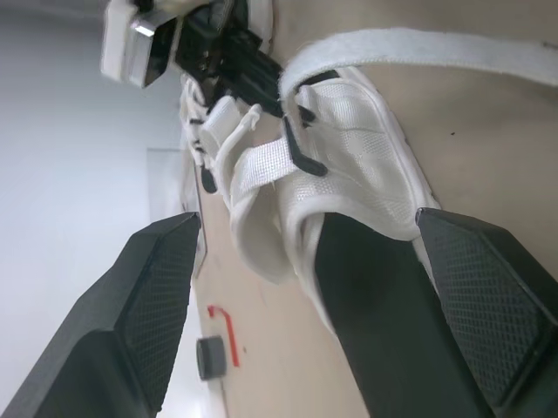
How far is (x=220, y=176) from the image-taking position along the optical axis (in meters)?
0.199

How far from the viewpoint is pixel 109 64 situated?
0.703 feet

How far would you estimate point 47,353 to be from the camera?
0.055 meters

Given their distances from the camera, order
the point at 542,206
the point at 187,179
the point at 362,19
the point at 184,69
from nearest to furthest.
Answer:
1. the point at 542,206
2. the point at 362,19
3. the point at 184,69
4. the point at 187,179

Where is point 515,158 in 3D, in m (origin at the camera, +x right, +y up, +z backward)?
(0.082, 0.017, -0.117)

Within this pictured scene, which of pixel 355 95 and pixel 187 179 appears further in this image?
pixel 187 179

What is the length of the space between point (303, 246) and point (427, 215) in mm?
77

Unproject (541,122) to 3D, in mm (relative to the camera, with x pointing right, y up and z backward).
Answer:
(84, 27, -109)

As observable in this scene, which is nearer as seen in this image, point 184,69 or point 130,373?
point 130,373

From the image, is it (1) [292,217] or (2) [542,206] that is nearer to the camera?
(2) [542,206]

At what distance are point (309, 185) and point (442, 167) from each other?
0.057m

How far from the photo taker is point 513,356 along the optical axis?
6.2 cm

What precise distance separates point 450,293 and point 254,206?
0.098 meters

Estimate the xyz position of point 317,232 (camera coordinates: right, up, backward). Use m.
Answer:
(0.018, -0.012, -0.162)

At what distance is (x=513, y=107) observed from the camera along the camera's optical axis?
117 mm

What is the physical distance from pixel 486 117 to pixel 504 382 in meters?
0.097

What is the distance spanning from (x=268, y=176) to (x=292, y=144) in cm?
1.7

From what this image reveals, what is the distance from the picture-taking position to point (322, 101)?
0.185m

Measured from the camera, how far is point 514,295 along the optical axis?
0.204 ft

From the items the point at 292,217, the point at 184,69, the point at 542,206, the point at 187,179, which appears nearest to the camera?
the point at 542,206

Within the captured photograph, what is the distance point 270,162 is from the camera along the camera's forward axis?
14.6 cm

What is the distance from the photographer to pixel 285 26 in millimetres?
296

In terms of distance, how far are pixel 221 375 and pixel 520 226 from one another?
1.630ft
